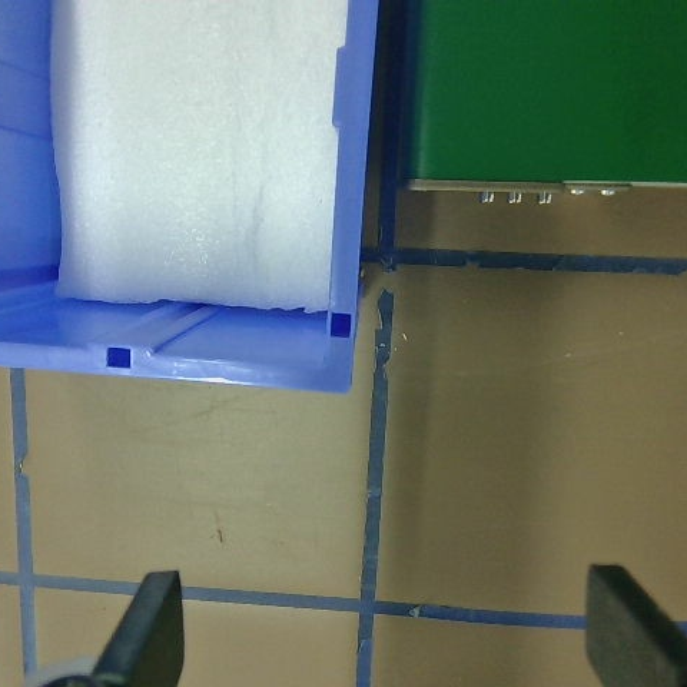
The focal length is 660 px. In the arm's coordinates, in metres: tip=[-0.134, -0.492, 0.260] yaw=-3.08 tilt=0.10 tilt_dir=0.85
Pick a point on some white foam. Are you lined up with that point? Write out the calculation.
White foam: at (195, 135)
Going straight down, the gripper lands at: (377, 364)
Error right in the picture ≈ -0.104 m
Error up in the picture ≈ 0.139 m
Picture right, in the arm's axes = (cos(yaw), sin(yaw)) = (cos(-3.08), sin(-3.08)) = (-0.998, -0.062)
Picture up, in the arm's axes = (-sin(yaw), cos(yaw)) = (0.062, -0.998)
Move = error right × picture right + error up × picture up = -0.104 × (-0.998, -0.062) + 0.139 × (0.062, -0.998) = (0.112, -0.132) m
Goal = tip + move = (-0.134, -0.492) + (0.112, -0.132) = (-0.022, -0.624) m
Distance to move = √(0.112² + (-0.132)²) = 0.173 m
Lined up (within 0.02 m)? 0.173 ≥ 0.02, so no
